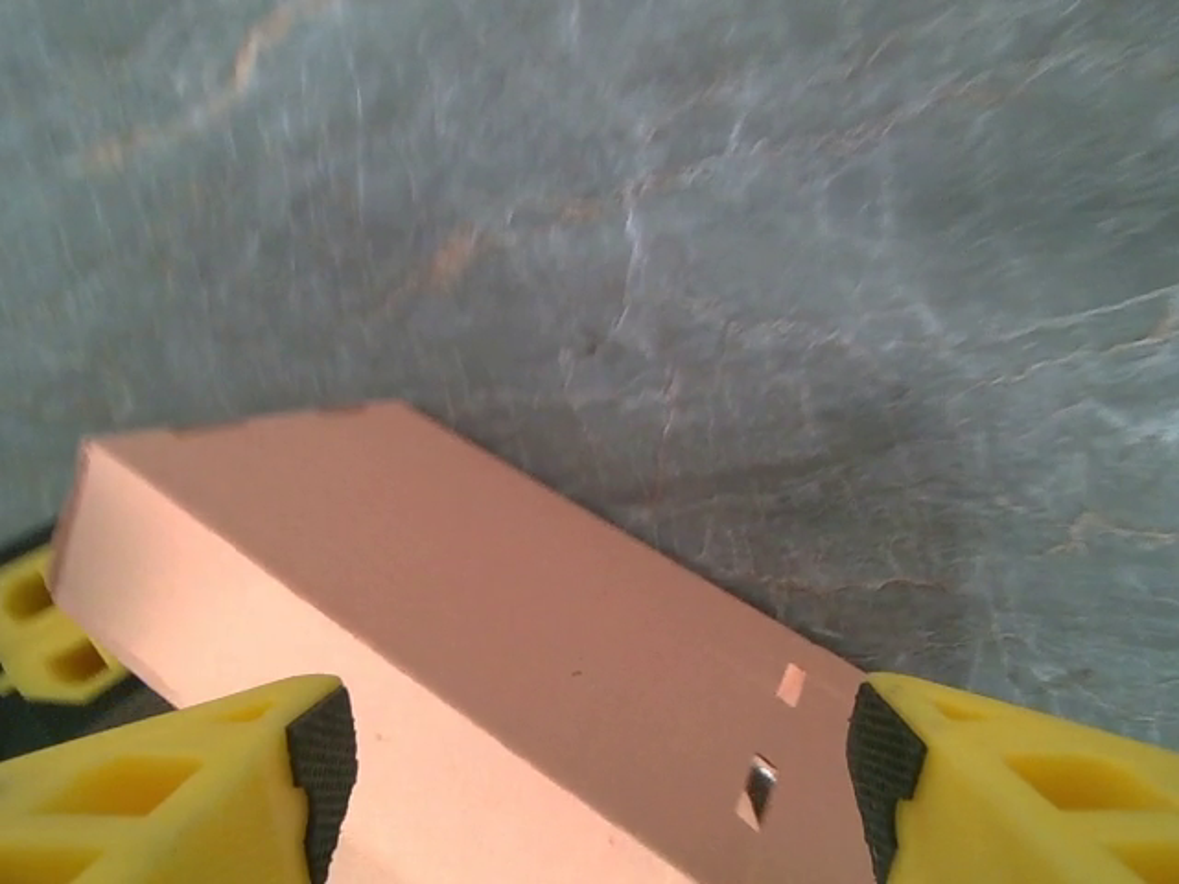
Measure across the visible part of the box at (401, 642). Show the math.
Actual size ≈ 16.8 cm
Endpoints: (100, 642), (807, 642)
Apparent size = 807 − 100 = 707 px
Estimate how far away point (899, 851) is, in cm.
7.9
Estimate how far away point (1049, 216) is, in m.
0.176
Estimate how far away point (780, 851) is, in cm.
11.5
